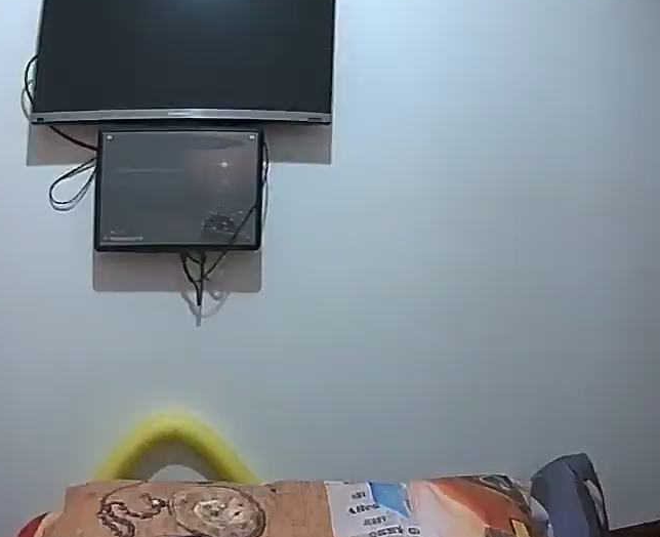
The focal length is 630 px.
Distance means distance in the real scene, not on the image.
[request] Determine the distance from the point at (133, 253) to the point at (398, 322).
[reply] 0.69 meters
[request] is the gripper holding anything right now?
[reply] no gripper visible, can't see it holding anything
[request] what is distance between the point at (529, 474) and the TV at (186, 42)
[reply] 1.52 meters
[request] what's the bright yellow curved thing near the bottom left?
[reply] looks like a foam tube or pool noodle
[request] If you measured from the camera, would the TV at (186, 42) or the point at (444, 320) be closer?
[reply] the TV at (186, 42)
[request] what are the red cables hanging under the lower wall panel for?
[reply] the cables there are black, not red; purpose isn't clear
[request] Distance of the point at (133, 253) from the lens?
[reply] 1.48 meters
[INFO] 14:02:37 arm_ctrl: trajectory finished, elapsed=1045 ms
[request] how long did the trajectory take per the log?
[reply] 1045 ms
